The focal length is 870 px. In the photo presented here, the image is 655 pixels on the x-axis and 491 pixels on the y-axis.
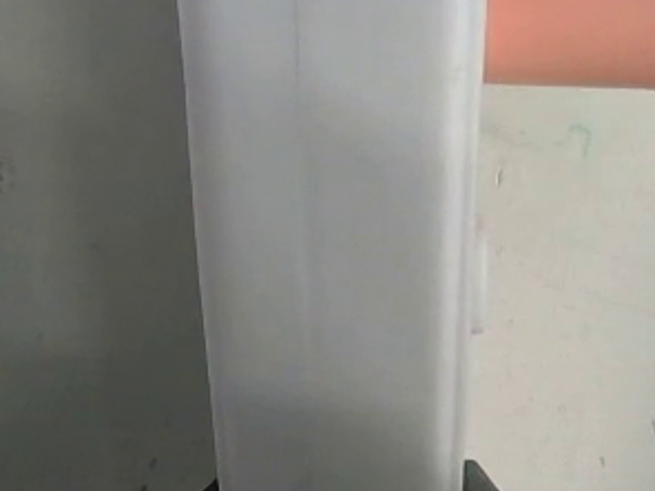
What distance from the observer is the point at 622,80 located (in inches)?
4.52

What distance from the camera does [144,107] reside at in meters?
0.142

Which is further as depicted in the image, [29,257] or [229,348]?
[29,257]

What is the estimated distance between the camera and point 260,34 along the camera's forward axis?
85 mm

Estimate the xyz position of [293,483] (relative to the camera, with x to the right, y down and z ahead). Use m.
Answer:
(-0.004, 0.028, 0.098)

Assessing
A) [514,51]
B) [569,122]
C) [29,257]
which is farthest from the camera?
[569,122]

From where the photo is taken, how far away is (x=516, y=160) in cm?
21.8

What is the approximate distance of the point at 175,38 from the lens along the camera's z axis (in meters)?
0.143

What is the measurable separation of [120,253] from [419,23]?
7.7 cm

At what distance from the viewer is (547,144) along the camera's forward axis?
0.226 metres

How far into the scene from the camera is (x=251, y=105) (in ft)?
0.287

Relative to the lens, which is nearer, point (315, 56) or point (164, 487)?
point (315, 56)

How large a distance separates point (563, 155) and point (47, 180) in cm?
14.6

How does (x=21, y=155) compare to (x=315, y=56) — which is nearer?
(x=315, y=56)

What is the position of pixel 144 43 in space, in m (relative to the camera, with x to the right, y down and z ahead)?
(-0.028, -0.031, 0.140)

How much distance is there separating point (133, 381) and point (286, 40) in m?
0.084

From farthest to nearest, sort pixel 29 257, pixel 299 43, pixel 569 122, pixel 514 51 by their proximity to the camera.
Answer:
pixel 569 122 > pixel 29 257 > pixel 514 51 > pixel 299 43

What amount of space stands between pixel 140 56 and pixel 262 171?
0.059 metres

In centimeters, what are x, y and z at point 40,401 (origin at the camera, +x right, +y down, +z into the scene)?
(-4.5, 2.5, 14.0)

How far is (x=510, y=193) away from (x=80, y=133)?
4.65 inches

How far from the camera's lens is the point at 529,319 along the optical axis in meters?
0.240

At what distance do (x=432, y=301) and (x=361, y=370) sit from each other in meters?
0.011

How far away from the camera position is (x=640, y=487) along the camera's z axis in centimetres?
32.7
